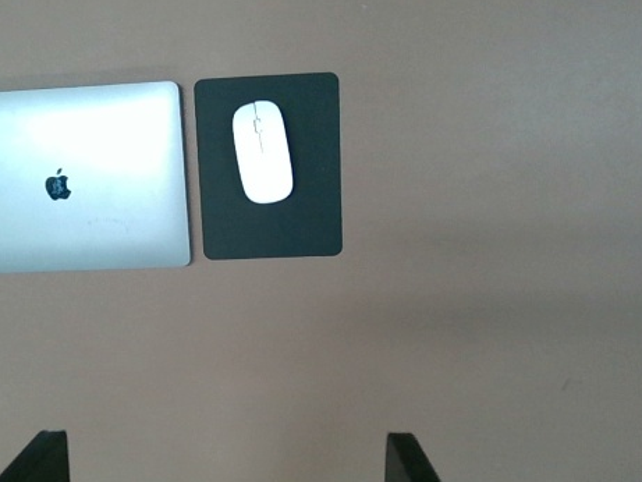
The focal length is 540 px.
**Question:** Suppose the picture is spun 180°: on which side of the silver laptop does the mouse land, right or left?
**Answer:** left

**Question:** If the arm carries something sideways from the mouse to the silver laptop, which direction does it move across the picture, left or right?
**Answer:** left

**Question:** If someone assumed the mouse was exactly as large as the silver laptop, would they overestimate or underestimate the size of the mouse?
**Answer:** overestimate

**Question:** A case fits the silver laptop snugly. Would there be room to spare if the mouse were put in it instead?
**Answer:** yes

